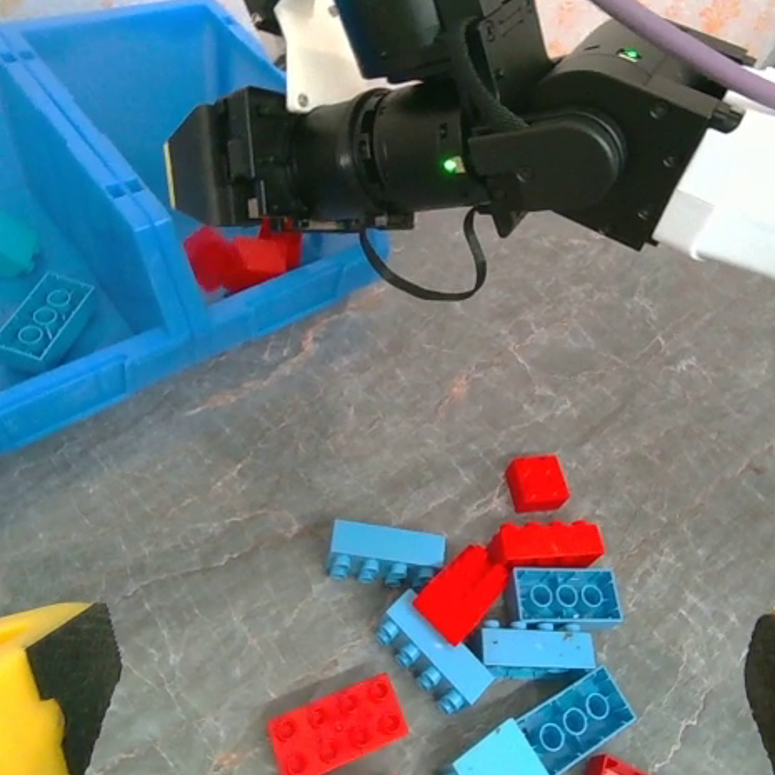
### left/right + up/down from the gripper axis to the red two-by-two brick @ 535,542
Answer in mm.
right 60 mm, then down 175 mm

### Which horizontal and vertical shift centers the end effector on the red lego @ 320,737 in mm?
left 54 mm, then down 214 mm

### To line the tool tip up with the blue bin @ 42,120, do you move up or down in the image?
up

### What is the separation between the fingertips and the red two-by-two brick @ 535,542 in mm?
304 mm

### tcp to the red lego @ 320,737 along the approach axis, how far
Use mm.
141 mm

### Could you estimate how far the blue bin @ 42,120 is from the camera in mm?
385 mm

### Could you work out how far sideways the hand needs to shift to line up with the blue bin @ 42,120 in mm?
left 234 mm

